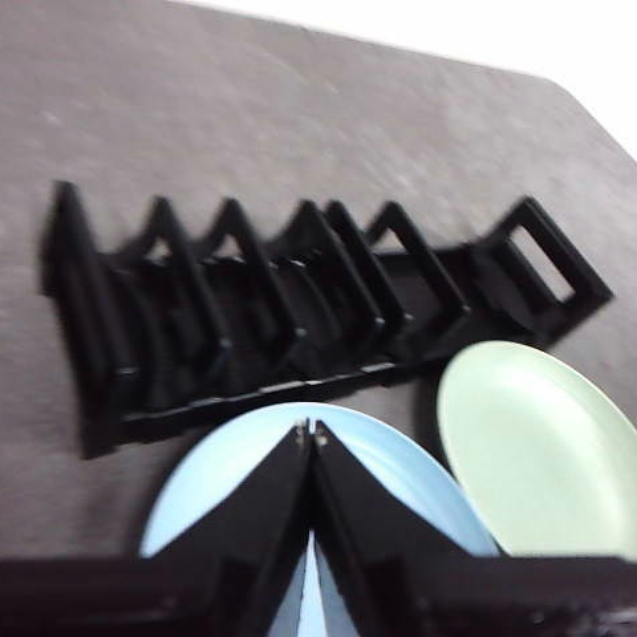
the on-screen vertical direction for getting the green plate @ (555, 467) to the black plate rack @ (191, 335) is up
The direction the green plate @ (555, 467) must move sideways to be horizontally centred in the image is left.
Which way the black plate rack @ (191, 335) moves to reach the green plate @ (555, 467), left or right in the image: right.
